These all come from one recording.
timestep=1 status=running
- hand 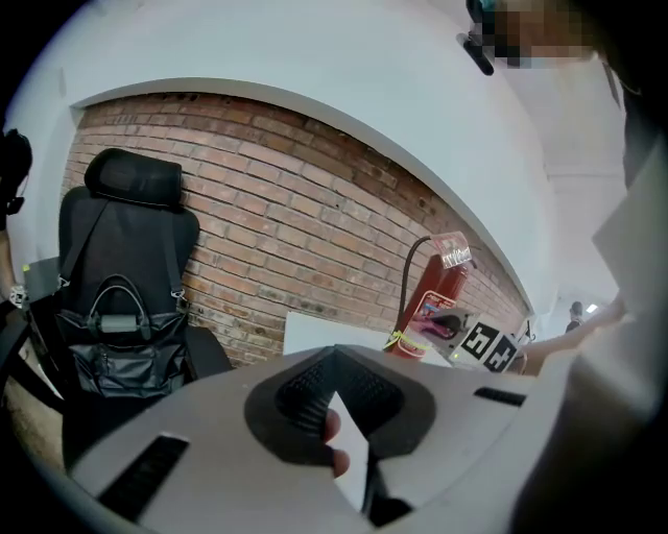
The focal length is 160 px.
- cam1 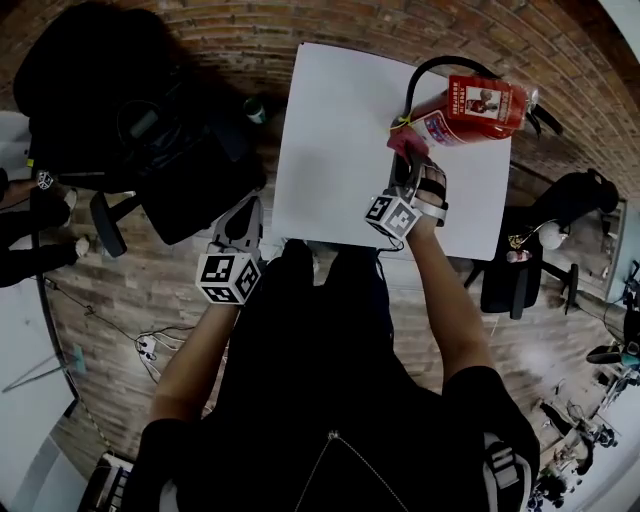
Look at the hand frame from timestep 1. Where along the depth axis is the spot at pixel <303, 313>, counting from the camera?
About 63.2 cm
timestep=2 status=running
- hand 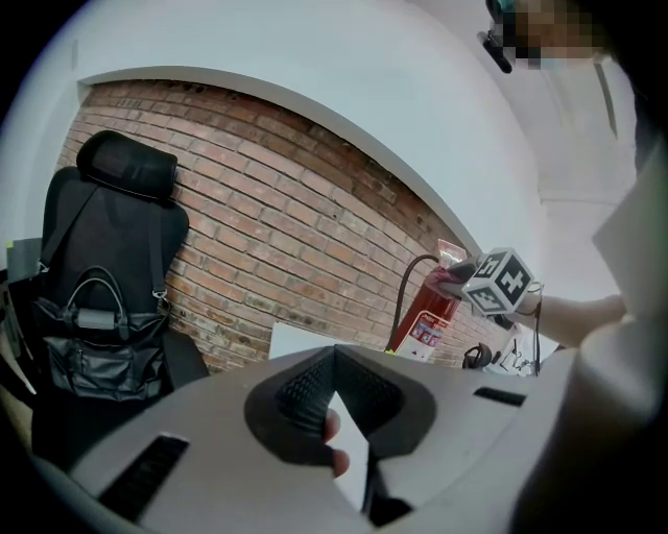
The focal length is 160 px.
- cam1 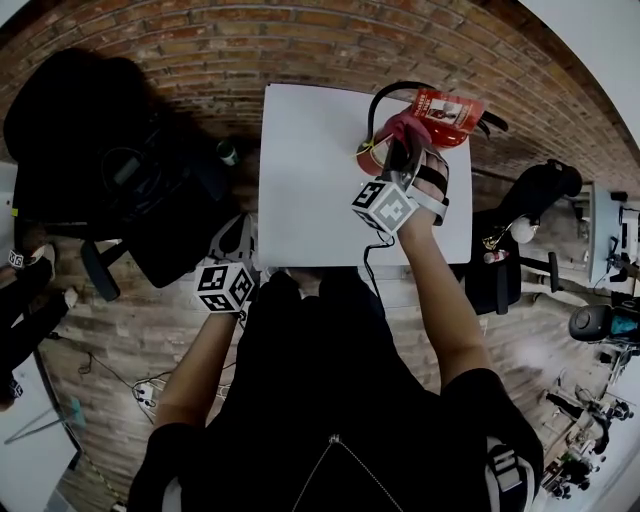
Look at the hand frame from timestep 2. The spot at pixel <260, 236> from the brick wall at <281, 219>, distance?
About 8.9 cm
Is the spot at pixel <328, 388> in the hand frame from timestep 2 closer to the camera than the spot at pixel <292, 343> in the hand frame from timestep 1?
Yes
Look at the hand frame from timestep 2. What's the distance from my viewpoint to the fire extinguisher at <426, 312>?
About 38.3 cm
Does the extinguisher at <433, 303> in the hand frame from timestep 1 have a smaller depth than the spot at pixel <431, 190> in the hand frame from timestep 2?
Yes
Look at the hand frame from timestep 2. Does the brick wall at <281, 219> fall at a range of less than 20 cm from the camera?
No
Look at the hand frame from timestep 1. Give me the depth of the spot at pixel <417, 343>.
About 39.9 cm
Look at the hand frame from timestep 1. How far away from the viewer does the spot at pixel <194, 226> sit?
About 44.1 cm
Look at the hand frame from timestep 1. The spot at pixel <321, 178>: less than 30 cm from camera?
No
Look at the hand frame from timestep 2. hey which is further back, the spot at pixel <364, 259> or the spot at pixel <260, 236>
The spot at pixel <364, 259>
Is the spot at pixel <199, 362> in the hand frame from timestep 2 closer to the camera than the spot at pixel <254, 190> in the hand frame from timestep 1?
Yes
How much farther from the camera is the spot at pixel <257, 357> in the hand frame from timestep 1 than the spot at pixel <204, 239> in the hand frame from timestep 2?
19.9 cm
